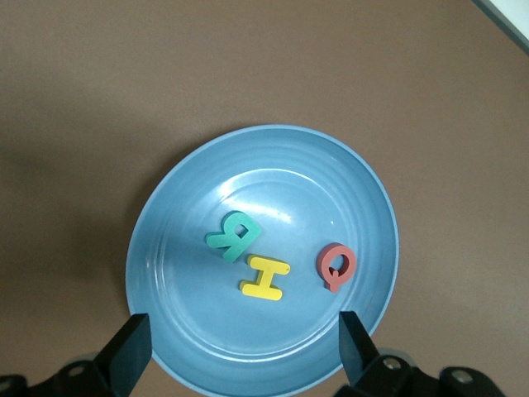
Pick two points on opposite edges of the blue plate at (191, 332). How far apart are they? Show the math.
Physical size ≈ 19.4 cm
Edge pixels: (126, 260), (397, 260)
Size in pixels = 397 - 126 = 271 px
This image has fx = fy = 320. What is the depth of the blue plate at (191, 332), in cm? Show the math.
Distance = focal length × physical size / size in pixels = 320 × 19.4 / 271 = 22.9 cm
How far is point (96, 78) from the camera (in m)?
0.20
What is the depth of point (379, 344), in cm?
28.6
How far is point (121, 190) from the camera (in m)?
0.21
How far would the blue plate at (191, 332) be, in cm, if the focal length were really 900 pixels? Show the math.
Distance = focal length × physical size / size in pixels = 900 × 19.4 / 271 = 64.4 cm
